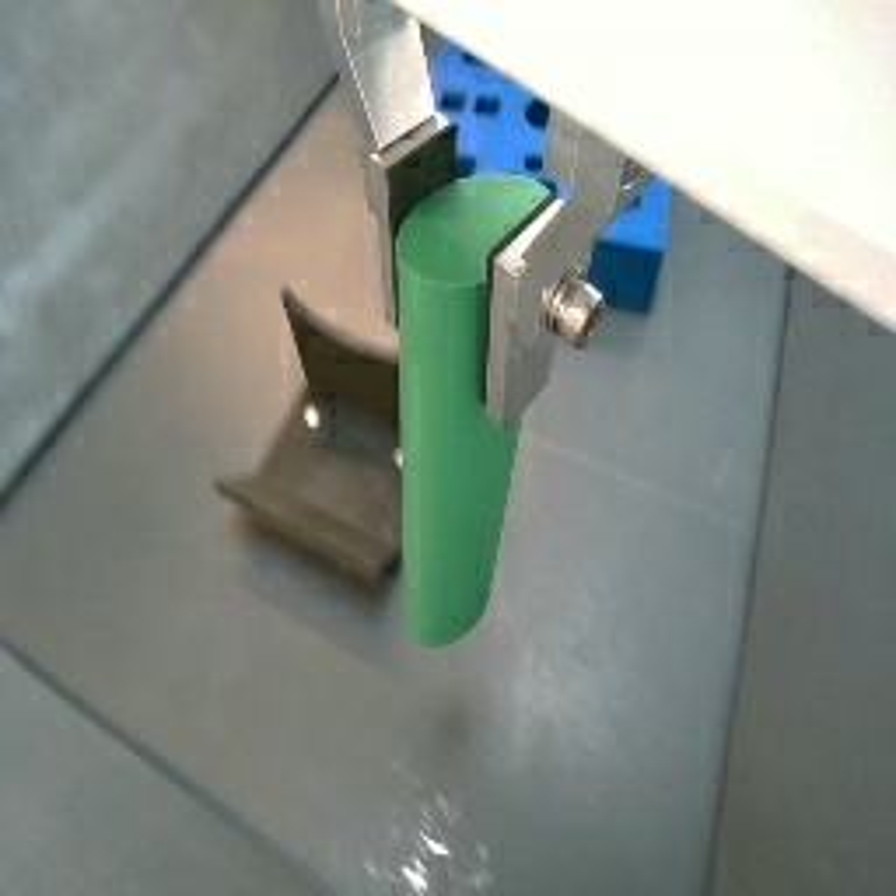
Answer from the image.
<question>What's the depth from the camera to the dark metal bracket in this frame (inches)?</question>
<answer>around 15.1in</answer>
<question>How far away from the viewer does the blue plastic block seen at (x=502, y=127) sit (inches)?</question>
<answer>around 18.9in</answer>
